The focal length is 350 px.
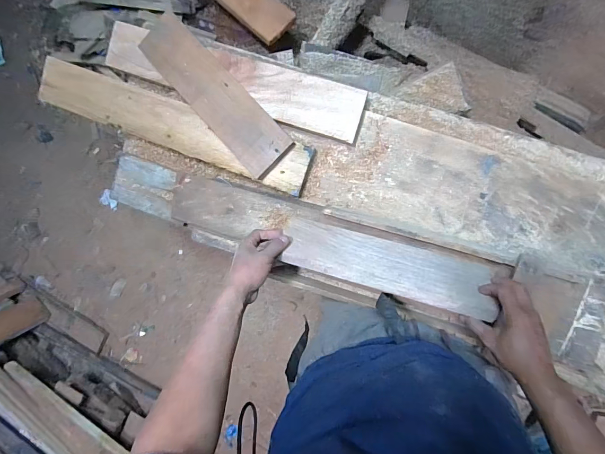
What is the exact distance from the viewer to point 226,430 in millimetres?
1509

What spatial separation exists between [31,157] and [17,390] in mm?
991

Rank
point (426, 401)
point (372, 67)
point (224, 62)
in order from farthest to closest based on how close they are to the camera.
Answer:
point (372, 67)
point (224, 62)
point (426, 401)

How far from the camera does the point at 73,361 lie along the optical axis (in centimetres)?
156.8

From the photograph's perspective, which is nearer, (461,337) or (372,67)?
(461,337)

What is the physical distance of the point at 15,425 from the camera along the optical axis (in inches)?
48.47

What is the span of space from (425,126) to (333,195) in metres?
0.23

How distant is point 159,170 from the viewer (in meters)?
0.81

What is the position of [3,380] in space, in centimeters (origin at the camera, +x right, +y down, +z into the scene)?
(-109.5, 56.3, 128.5)

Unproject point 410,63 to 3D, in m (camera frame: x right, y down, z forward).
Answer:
(0.338, -0.511, 1.100)

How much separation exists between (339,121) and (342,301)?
357mm

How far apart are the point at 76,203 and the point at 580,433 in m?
1.83

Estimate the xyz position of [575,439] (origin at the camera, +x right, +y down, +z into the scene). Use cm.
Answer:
(31.1, 24.3, 39.9)

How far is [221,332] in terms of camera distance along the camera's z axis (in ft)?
1.61

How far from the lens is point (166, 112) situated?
0.78 m

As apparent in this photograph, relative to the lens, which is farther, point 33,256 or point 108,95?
point 33,256

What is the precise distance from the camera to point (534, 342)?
47.5 centimetres

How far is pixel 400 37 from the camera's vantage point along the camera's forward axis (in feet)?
3.50

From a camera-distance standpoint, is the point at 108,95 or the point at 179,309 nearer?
the point at 108,95

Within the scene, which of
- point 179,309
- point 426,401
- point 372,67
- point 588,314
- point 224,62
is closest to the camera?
point 426,401

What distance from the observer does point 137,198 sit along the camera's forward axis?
82.7 centimetres

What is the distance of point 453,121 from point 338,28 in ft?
1.96

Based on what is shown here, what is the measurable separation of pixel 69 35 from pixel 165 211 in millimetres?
1074
